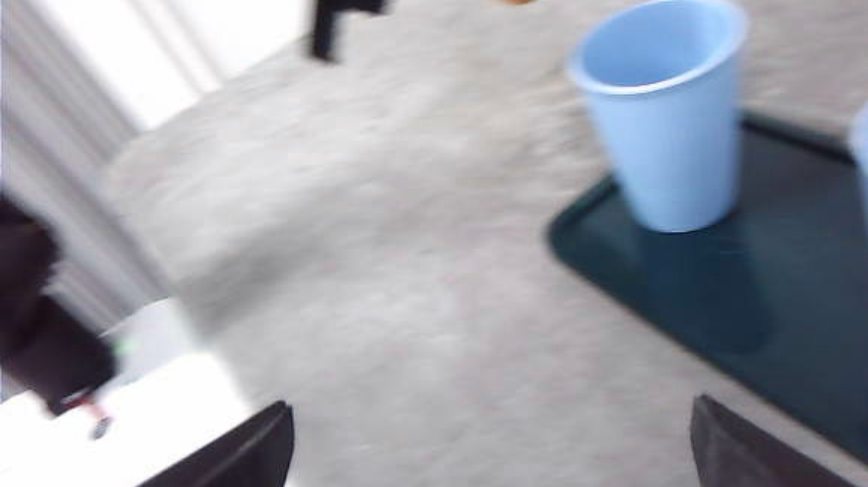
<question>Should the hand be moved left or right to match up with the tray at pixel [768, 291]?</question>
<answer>Right, that's it.</answer>
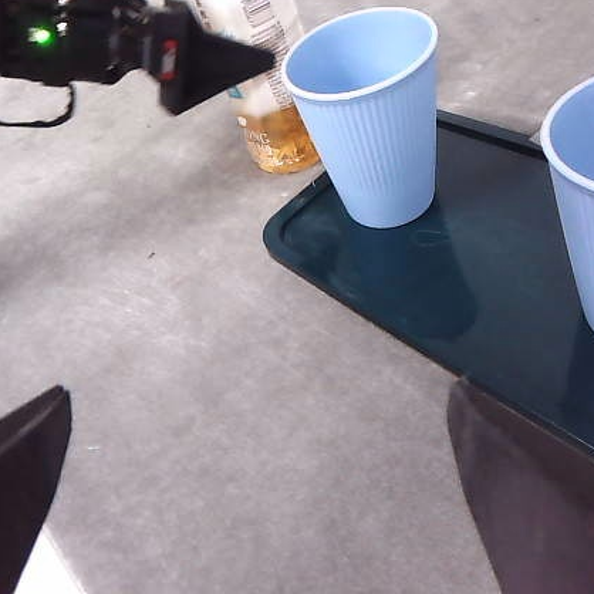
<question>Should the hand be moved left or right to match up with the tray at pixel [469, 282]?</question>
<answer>Right, that's it.</answer>
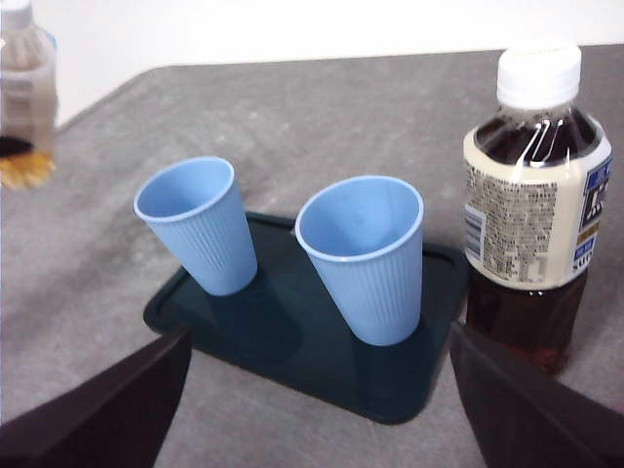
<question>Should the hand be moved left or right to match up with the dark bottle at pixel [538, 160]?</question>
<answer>Right, that's it.</answer>
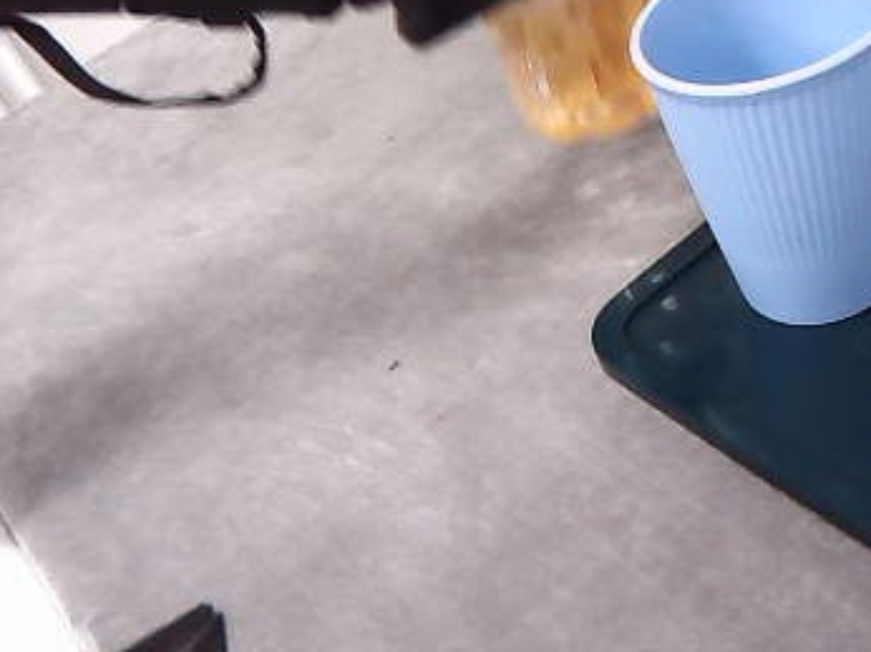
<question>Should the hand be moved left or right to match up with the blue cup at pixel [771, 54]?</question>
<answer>Right, that's it.</answer>
